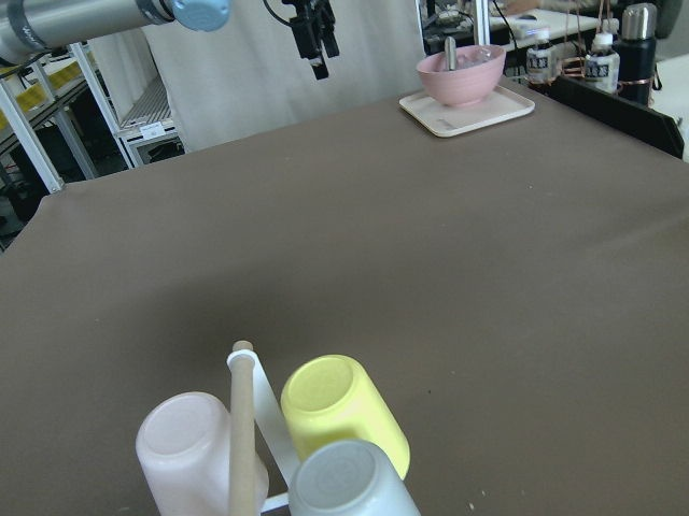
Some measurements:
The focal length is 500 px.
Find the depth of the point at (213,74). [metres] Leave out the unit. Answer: 1.81
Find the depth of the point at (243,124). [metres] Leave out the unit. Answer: 1.92
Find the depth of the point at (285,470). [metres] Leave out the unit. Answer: 0.37
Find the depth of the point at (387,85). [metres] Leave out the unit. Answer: 1.91
